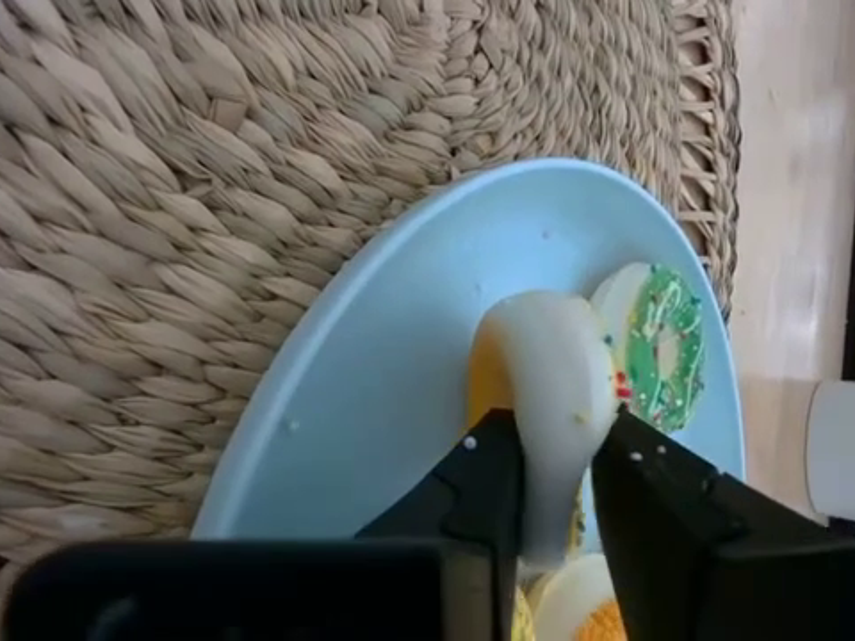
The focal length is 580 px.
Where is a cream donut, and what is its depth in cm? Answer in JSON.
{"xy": [542, 371], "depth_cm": 8.9}
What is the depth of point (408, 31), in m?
0.11
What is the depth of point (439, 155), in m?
0.12
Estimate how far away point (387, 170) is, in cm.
10.5
